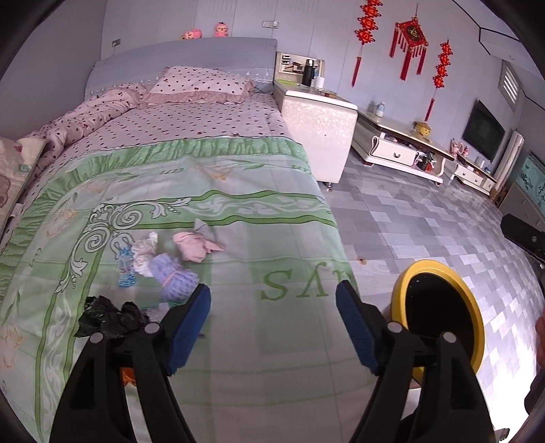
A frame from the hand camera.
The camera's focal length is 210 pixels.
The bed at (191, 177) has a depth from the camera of 48 cm.
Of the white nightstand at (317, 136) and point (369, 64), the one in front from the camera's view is the white nightstand at (317, 136).
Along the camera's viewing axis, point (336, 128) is 109 cm out.
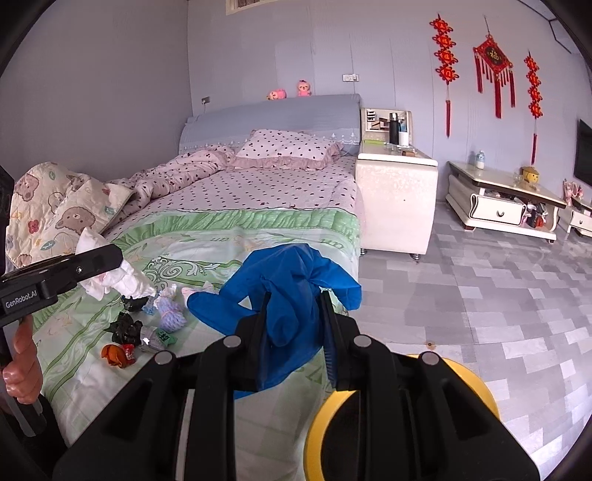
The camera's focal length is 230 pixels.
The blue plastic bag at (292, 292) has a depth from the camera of 10 cm.
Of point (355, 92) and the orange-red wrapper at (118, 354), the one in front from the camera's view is the orange-red wrapper at (118, 354).
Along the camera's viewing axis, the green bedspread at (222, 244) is 68 cm out.
